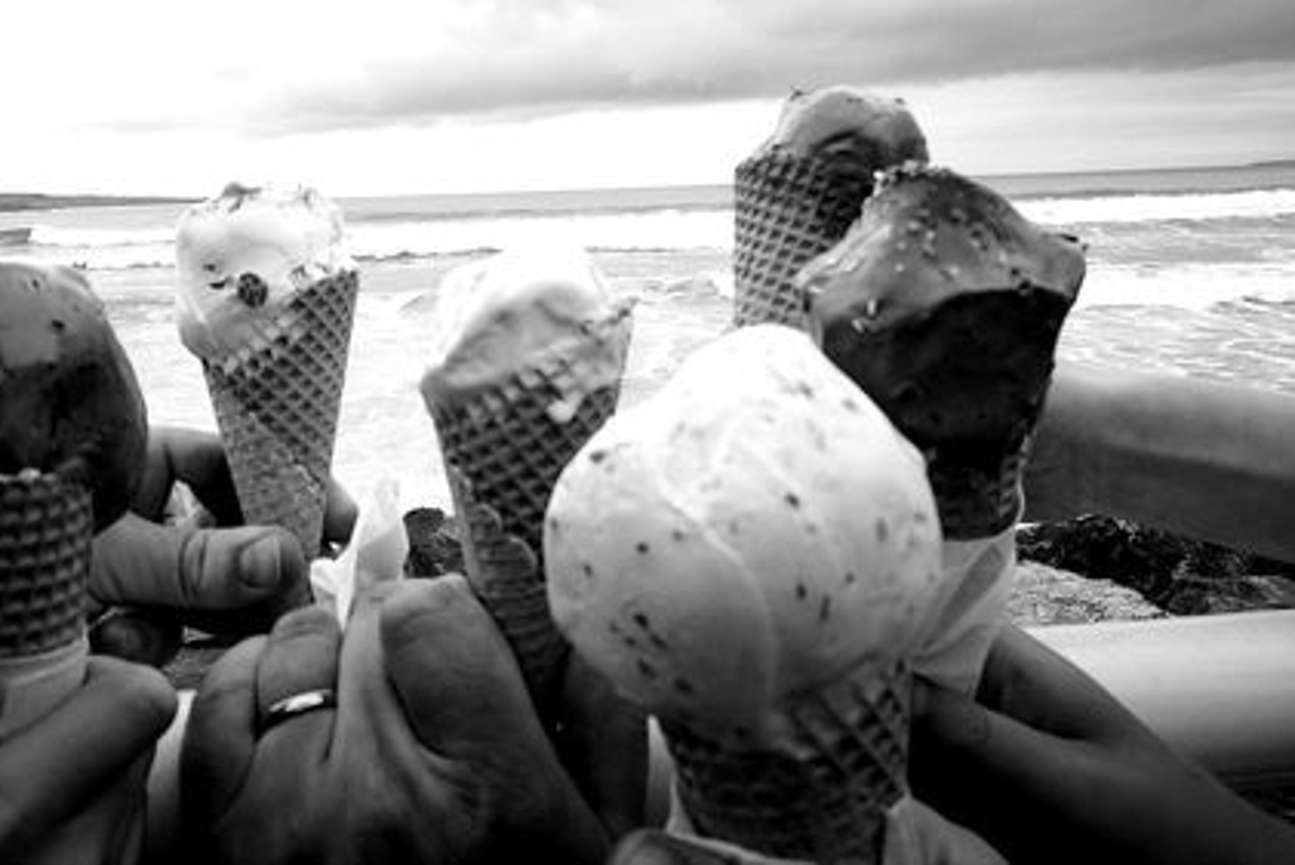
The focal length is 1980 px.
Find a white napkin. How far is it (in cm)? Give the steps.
Location: (364, 552)
Endpoints: (327, 607), (395, 481)
Size in the image = sqrt((395 - 327)^2 + (607 - 481)^2) = 143 px
Actual size ≈ 4.0 cm
Depth = focal length * actual size / size in the image = 1980 * 4.0 / 143 = 55.4 cm
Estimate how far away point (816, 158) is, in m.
0.526
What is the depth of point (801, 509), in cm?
37.6
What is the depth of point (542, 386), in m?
0.475
